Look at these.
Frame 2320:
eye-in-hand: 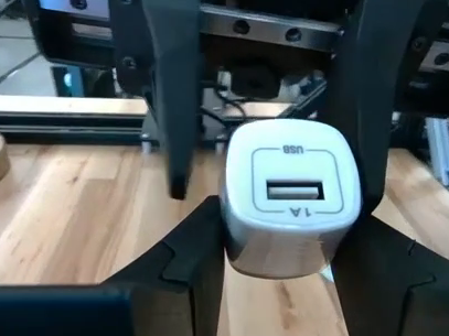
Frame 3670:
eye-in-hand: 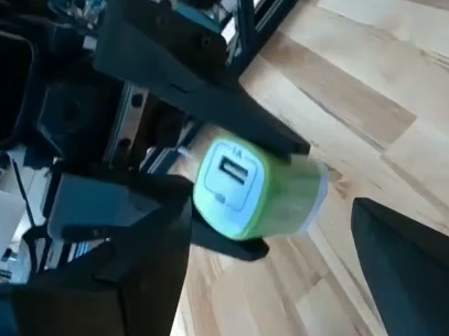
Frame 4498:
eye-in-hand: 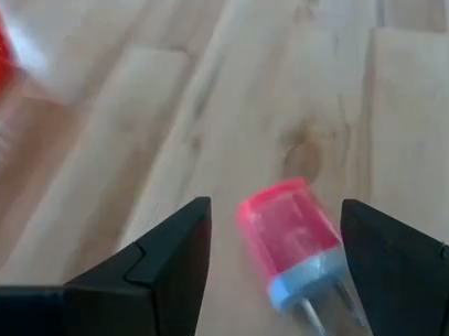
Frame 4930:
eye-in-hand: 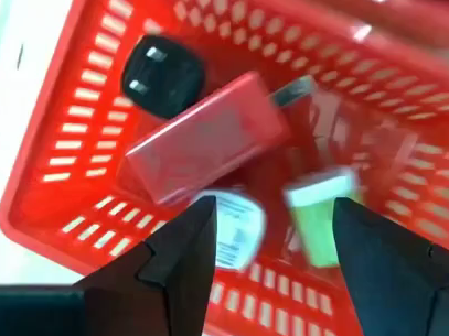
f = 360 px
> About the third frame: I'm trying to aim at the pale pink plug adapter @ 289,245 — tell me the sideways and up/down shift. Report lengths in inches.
Right: 0.2 in and down: 0.3 in
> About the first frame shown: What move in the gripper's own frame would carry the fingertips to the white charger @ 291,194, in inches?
Right: 0.1 in, up: 0.7 in and back: 0.8 in
